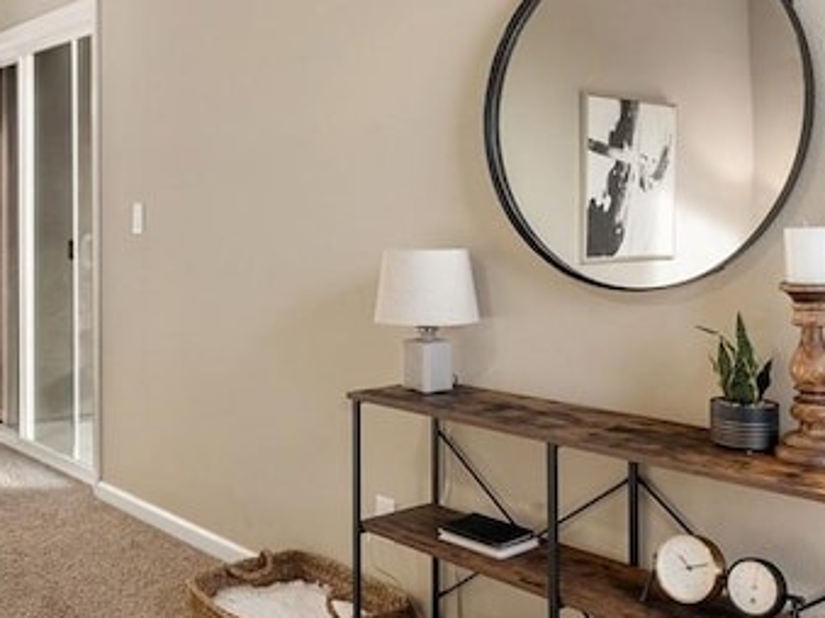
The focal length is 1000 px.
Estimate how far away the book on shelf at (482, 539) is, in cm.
224.0
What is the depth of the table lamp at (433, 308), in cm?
235.7
